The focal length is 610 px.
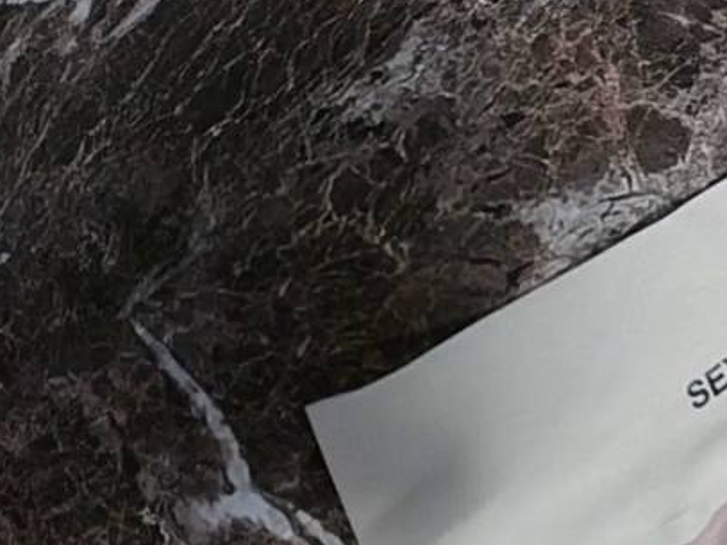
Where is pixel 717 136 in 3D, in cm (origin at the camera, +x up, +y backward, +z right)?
(3.3, -12.9, 8.5)

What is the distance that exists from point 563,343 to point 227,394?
0.073 meters

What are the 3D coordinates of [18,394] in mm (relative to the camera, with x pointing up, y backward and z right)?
(-28, -127, -81)

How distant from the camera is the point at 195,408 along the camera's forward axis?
0.128 meters

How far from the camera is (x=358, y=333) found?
128 millimetres

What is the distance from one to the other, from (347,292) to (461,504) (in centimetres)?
5.3

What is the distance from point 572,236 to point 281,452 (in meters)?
0.079

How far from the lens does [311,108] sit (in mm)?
128

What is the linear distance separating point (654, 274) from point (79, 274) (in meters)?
0.129

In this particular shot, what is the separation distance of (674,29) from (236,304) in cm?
12.2

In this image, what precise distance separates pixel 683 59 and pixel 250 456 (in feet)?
0.450

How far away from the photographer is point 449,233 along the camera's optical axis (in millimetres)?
128

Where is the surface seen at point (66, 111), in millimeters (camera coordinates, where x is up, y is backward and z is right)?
(37, -127, -69)

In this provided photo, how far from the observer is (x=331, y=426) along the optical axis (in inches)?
5.03

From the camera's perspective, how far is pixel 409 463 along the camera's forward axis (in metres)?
0.128

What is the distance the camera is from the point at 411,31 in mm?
128

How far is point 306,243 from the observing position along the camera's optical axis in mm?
128

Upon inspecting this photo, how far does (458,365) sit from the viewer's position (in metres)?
0.128
